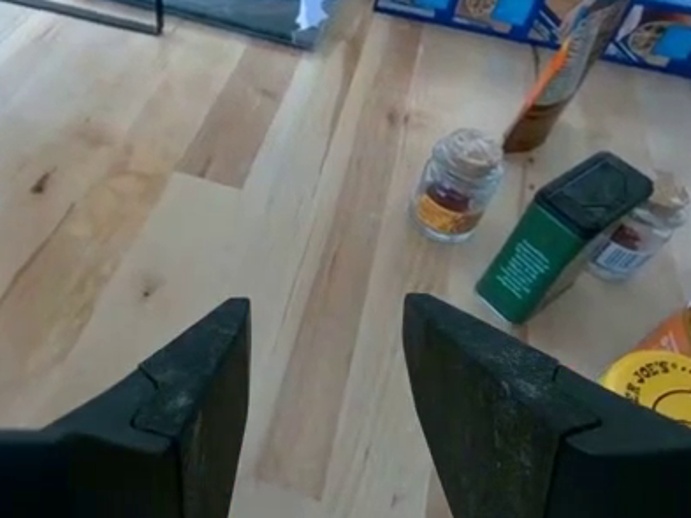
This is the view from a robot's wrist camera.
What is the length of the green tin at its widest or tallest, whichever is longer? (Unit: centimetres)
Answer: around 9.7 centimetres
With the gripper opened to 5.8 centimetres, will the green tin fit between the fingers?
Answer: yes
